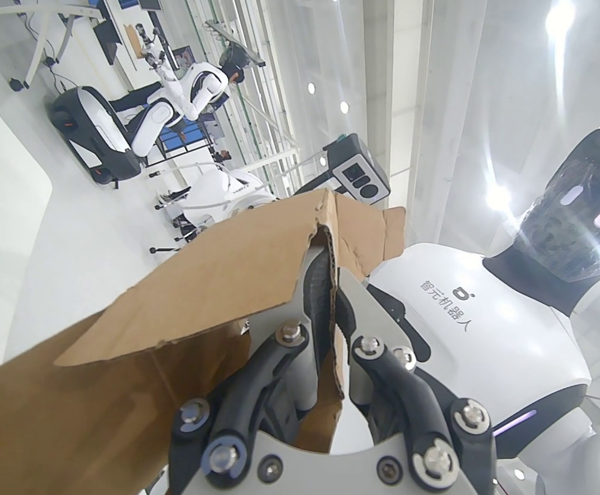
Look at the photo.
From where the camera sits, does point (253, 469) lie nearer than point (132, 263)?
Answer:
Yes.
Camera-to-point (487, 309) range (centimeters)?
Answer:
29.6
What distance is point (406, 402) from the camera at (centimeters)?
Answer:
6.6
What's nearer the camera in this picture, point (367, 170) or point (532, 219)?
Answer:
point (367, 170)
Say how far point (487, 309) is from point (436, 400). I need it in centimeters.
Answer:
28.9
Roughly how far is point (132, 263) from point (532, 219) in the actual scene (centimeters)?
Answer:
281.2
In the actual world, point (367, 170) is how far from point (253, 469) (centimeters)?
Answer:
24.8
